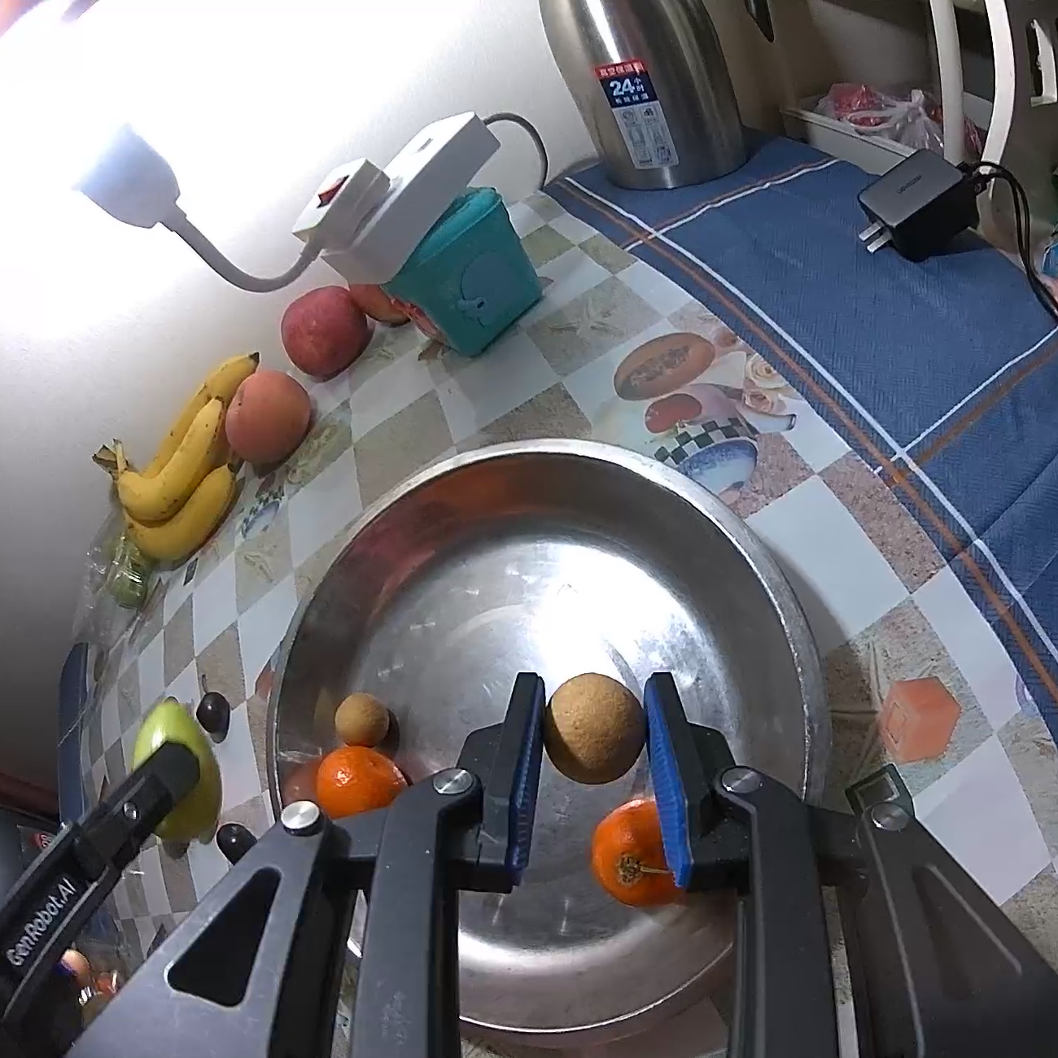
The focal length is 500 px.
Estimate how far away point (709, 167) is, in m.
0.291
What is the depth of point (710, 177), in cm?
29.8
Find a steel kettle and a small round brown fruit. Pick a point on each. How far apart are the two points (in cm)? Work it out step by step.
Steel kettle: at (661, 145), depth ≈ 27.6 cm
Small round brown fruit: at (592, 725), depth ≈ 10.5 cm
Difference in the image plane ≈ 35.1 cm
Depth difference = 27.6 − 10.5 = 17.1 cm
Distance = √(difference in the image plane² + depth difference²) = √(35.1² + 17.1²) = 39.0 cm
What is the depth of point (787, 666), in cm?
13.7
